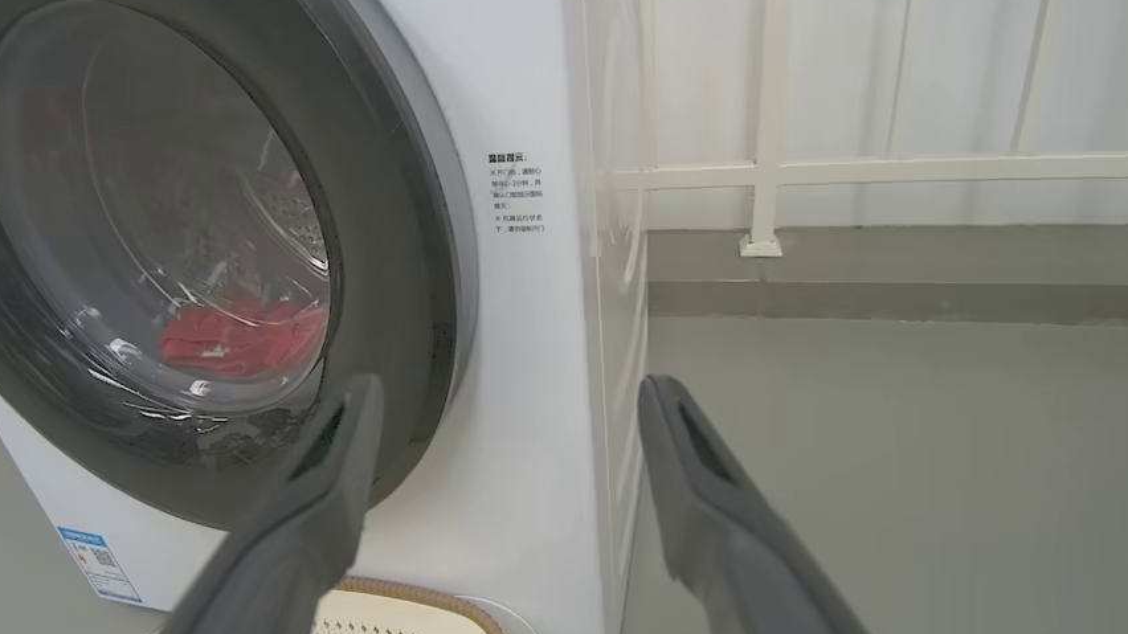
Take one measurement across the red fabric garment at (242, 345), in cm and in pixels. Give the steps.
Real size ≈ 6.5 cm
Edge pixels: (242, 299), (242, 376)
Size in pixels = 376 - 299 = 77 px
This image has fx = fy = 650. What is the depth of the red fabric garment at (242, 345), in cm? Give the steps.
Distance from the camera = focal length × real size / size in pixels = 650 × 6.5 / 77 = 54.9 cm
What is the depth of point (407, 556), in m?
0.526
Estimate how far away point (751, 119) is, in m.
1.092
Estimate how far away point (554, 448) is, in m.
0.435
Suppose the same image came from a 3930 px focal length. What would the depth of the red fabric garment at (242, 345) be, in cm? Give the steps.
Distance from the camera = focal length × real size / size in pixels = 3930 × 6.5 / 77 = 331.8 cm
